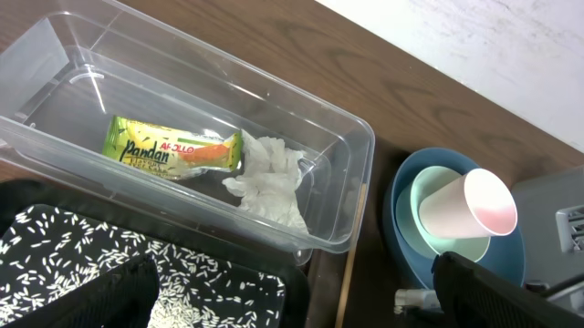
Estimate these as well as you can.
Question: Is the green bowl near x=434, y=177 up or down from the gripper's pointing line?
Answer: It's down.

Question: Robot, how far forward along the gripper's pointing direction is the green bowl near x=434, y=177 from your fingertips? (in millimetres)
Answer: I'd say 254 mm.

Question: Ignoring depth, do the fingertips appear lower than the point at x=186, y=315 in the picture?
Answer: No.

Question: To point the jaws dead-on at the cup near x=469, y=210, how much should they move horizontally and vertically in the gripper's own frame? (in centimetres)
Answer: Shift 18.2 cm to the right and 10.6 cm down.

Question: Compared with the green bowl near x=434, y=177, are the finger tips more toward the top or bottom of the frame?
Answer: The finger tips are nearer the bottom of the frame than the green bowl near x=434, y=177.

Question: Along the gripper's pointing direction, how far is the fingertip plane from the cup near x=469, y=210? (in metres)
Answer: 0.183 m forward.

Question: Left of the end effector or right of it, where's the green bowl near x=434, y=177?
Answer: Should be right.

